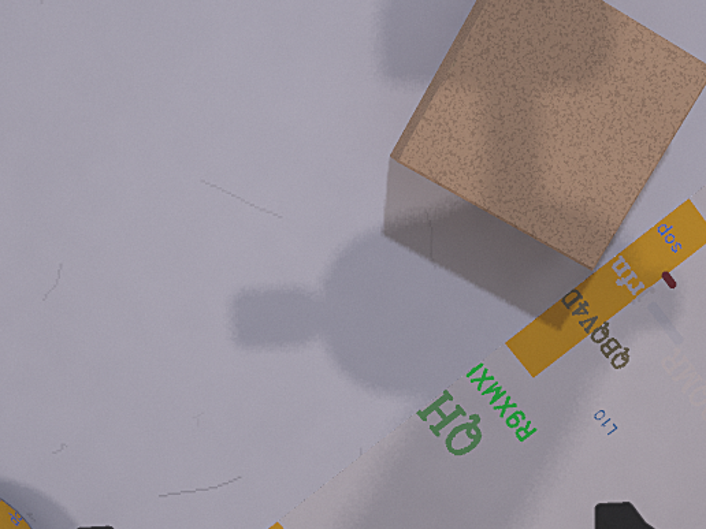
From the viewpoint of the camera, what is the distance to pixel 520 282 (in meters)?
0.266

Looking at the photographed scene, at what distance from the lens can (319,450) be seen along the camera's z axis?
0.275m

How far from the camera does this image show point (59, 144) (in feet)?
0.828

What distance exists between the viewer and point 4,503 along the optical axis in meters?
0.268

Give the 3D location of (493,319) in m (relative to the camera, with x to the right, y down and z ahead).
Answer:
(0.046, 0.018, 0.268)

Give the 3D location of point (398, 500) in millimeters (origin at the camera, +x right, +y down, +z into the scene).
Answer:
(15, 80, 279)

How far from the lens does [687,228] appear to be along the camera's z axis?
0.265 metres

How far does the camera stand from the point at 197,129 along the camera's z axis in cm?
25.3

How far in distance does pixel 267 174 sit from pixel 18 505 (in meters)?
0.138

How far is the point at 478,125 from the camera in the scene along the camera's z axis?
22.8 centimetres

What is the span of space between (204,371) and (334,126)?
0.089m

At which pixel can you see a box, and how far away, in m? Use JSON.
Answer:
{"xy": [550, 110], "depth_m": 0.228}

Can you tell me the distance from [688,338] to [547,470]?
6.5 centimetres

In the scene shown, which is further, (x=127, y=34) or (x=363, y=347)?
(x=363, y=347)

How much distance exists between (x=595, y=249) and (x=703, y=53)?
0.075m

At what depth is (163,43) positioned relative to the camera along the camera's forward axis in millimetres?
248
